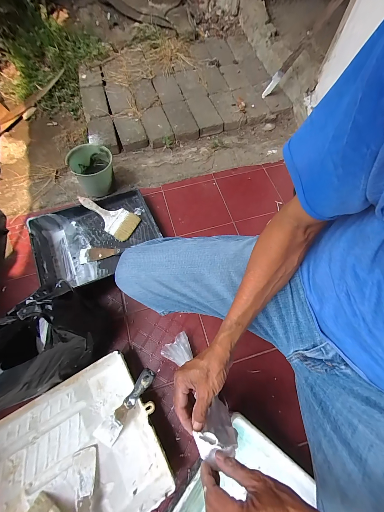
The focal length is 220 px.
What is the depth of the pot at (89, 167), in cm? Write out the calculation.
Edges: (89, 143), (89, 197)
True span ≈ 18.9 cm
Apparent span = 197 − 143 = 54 px
Depth = focal length × true span ÷ apparent span = 220 × 18.9 ÷ 54 = 77.0 cm
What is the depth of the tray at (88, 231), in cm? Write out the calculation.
Edges: (34, 258), (157, 224)
True span ≈ 39.7 cm
Apparent span = √((157 − 34)² + (258 − 224)²) = 128 px
Depth = focal length × true span ÷ apparent span = 220 × 39.7 ÷ 128 = 68.2 cm
